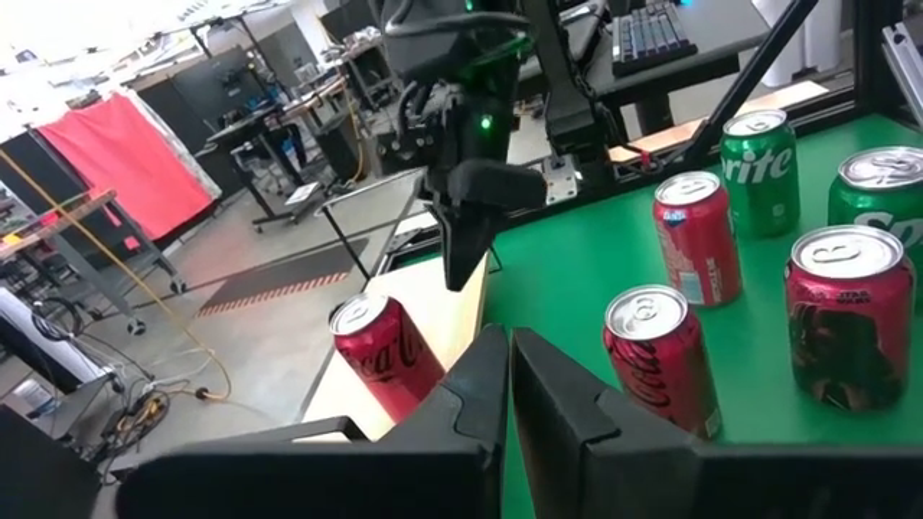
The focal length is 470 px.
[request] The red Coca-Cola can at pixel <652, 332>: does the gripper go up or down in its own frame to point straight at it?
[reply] down
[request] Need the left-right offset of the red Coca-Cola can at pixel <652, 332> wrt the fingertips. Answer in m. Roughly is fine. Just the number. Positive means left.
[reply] -0.11
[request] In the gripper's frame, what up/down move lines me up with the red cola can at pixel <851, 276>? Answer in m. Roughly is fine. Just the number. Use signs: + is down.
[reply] 0.04
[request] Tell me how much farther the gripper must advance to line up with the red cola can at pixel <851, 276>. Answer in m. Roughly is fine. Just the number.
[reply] 0.16
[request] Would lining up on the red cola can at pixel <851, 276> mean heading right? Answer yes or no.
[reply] Yes.
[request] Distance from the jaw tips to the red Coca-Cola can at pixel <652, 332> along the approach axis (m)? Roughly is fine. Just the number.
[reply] 0.17
